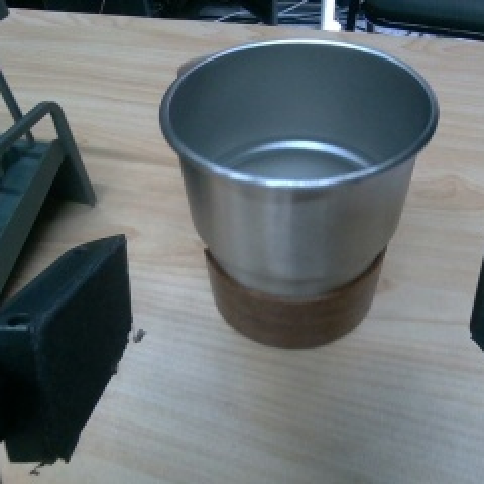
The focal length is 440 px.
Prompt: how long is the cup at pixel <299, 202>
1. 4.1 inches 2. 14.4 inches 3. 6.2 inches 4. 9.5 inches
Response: 1. 4.1 inches

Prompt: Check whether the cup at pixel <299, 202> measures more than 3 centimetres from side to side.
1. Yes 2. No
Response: 1. Yes

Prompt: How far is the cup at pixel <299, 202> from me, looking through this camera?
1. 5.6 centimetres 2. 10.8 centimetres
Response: 2. 10.8 centimetres

